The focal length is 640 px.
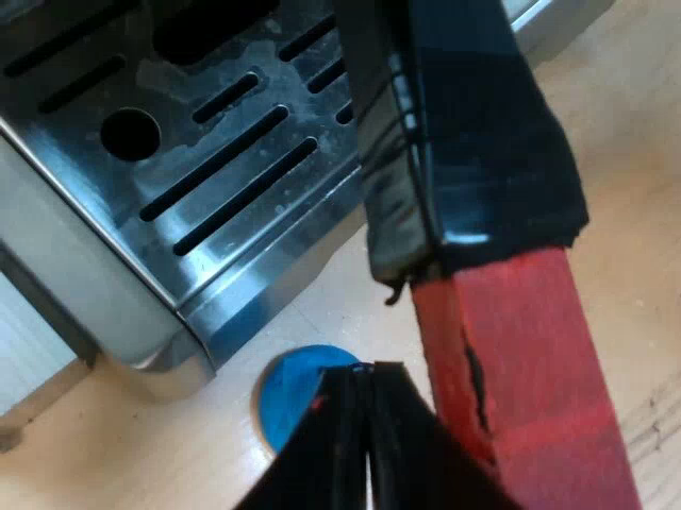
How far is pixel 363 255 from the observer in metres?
0.293

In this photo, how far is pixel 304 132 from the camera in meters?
0.236

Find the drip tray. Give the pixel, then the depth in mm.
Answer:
(213, 159), 223 mm

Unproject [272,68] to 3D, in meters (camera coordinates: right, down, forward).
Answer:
(-0.028, -0.074, 0.238)

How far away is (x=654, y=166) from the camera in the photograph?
353 mm

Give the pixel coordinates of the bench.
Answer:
[628,213]

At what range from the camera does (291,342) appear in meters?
0.274

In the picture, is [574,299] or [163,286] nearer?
[574,299]

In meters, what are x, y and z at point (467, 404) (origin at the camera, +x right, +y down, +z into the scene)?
(0.017, 0.019, 0.093)

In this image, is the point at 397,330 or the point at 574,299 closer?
the point at 574,299

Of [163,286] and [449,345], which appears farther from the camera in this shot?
[163,286]

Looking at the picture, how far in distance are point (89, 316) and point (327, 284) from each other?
0.108 meters

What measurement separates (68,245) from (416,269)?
14.5 cm

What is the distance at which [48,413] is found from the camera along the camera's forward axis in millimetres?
242

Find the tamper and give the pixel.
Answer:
(287, 393)

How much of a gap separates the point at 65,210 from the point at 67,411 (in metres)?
0.082

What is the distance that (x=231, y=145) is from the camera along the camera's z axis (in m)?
0.226

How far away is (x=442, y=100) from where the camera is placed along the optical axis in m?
0.098

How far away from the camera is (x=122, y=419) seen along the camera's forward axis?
24.9cm

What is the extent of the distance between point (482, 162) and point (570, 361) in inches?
1.27

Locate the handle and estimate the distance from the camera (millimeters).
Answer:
[468,138], 97 millimeters
